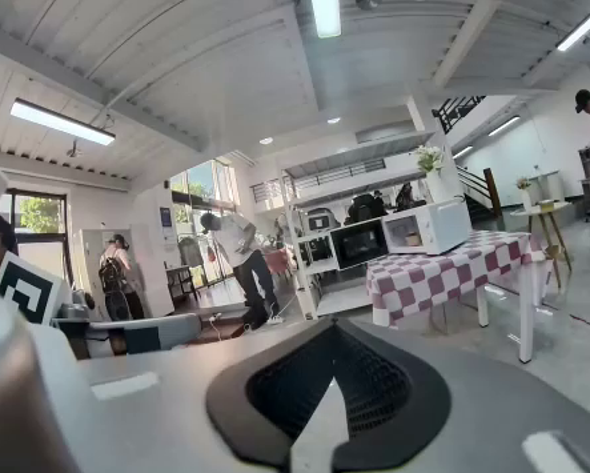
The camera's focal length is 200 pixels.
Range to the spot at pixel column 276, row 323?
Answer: around 263 cm
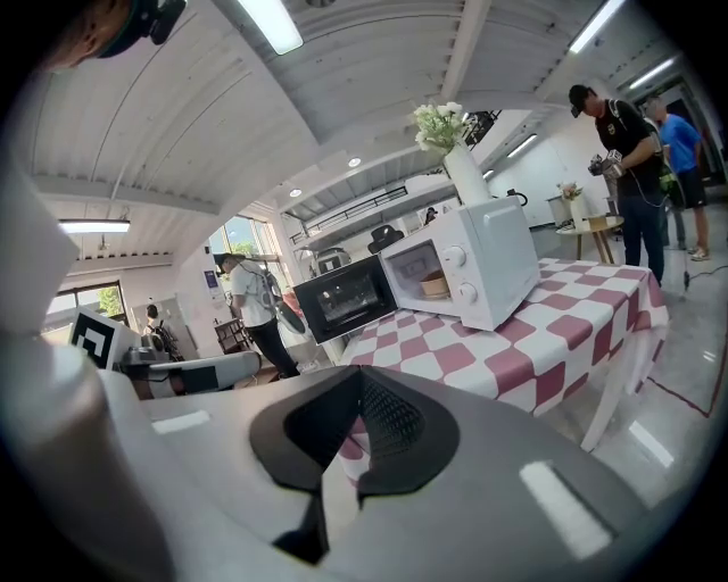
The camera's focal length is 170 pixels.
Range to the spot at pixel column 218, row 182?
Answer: around 172 cm
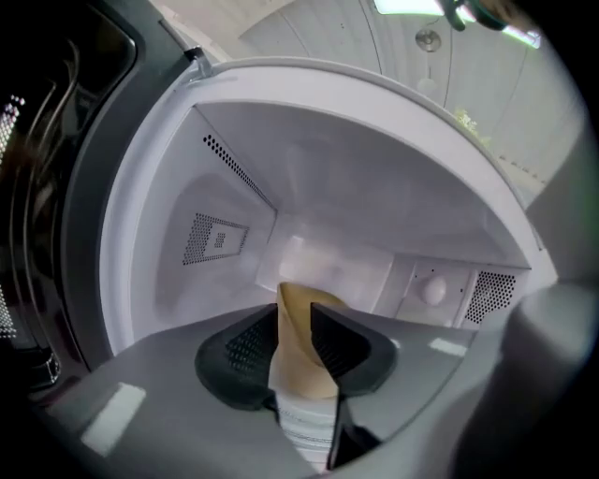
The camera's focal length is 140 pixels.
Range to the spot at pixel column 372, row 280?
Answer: around 29 cm
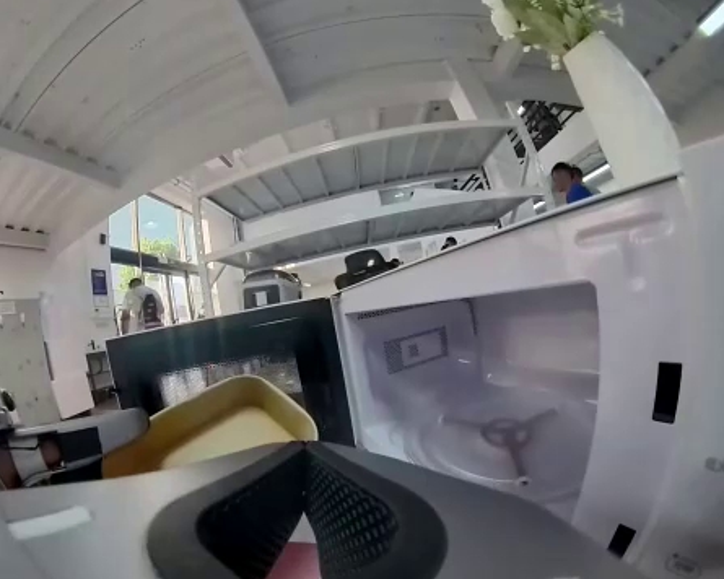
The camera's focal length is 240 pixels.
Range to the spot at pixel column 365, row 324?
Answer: around 34 cm
